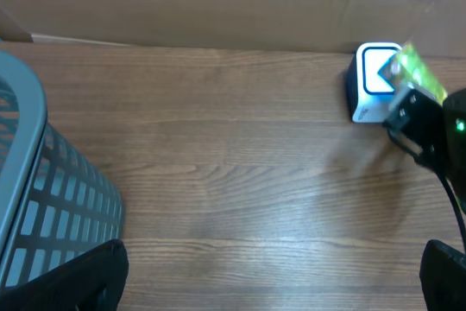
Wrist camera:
Counting only the direction the gripper points, the grey basket located at x=58, y=210 is ahead of the jaw tips by 14 cm.
The off-center distance of the grey basket located at x=58, y=210 from the gripper centerline is 20 cm to the left.
